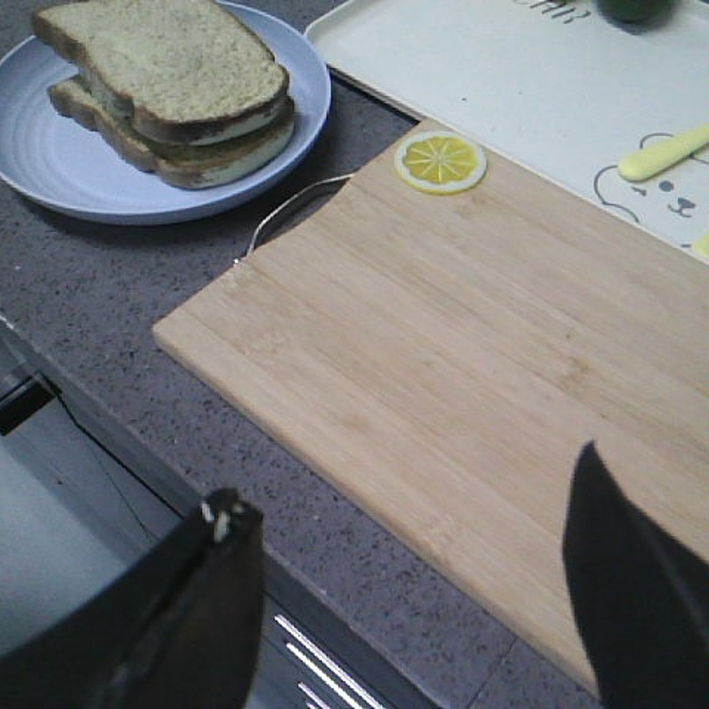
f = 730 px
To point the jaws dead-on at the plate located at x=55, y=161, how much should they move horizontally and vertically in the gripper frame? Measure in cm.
Left by 22.5 centimetres / up by 1.1 centimetres
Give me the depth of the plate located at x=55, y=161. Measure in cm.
About 47.3 centimetres
